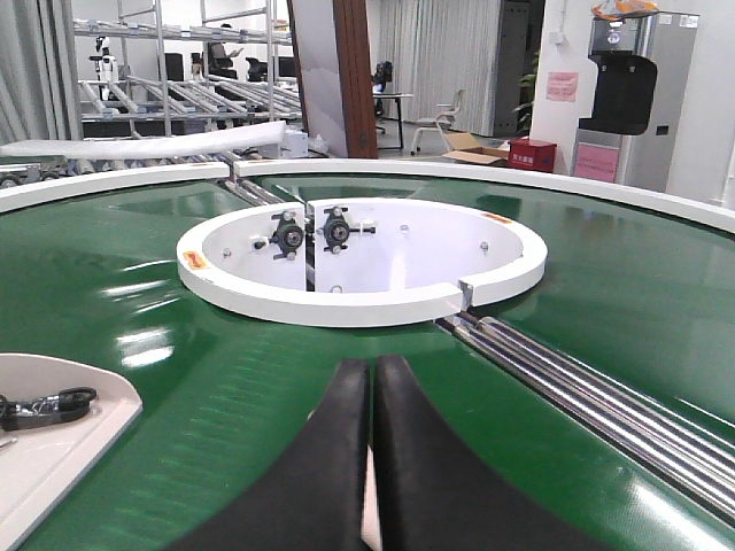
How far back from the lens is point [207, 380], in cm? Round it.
Around 62 cm.
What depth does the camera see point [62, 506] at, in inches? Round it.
18 in from the camera.
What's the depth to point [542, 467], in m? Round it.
Depth: 0.51 m.
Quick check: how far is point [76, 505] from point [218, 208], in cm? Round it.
Close to 94 cm.
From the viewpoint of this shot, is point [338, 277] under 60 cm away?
Nope
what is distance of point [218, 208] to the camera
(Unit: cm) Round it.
Estimated at 132 cm.
